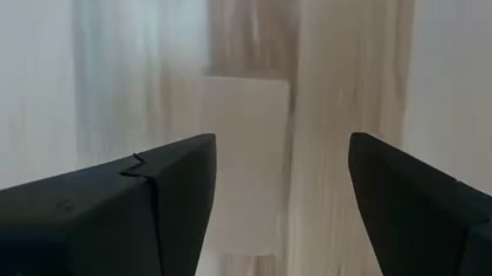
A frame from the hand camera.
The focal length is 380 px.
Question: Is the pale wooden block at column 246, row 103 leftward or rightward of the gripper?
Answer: left

